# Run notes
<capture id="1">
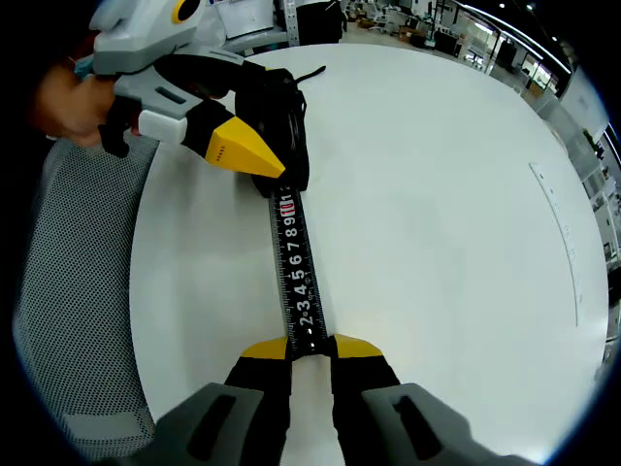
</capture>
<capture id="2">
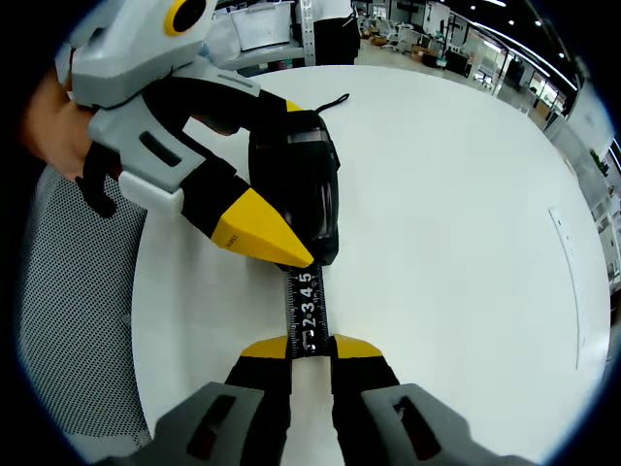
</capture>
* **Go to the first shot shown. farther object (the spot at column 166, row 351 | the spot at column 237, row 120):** The spot at column 166, row 351
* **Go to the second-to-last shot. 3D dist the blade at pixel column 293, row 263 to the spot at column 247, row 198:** 3.0 inches
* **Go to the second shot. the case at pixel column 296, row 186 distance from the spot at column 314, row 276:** 2.3 inches
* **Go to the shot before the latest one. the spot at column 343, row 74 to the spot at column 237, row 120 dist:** 10.2 inches
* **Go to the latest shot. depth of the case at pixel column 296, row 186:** 3.6 inches
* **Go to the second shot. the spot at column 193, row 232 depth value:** 6.4 inches
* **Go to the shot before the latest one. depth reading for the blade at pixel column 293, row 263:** 5.0 inches
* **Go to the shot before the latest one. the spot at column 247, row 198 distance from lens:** 6.5 inches
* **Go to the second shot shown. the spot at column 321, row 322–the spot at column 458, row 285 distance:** 4.5 inches
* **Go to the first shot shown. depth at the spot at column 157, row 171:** 7.6 inches
